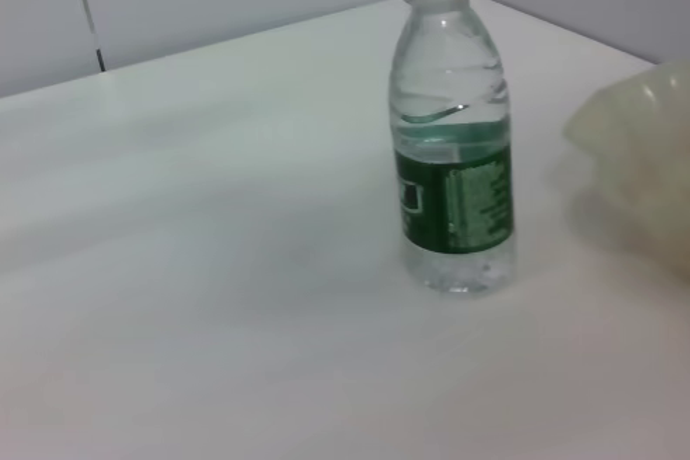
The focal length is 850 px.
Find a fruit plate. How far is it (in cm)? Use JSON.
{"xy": [644, 154], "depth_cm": 51.7}
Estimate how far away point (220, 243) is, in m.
0.541
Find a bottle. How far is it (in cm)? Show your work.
Location: (453, 154)
Edges: (391, 122), (510, 117)
Span in pixels = sqrt((510 - 391)**2 + (122 - 117)**2) = 119 px
Physical span ~ 5.8 cm
Depth = focal length * physical span / span in pixels = 850 * 5.8 / 119 = 41.4 cm
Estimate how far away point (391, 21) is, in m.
0.888
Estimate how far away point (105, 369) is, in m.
0.446
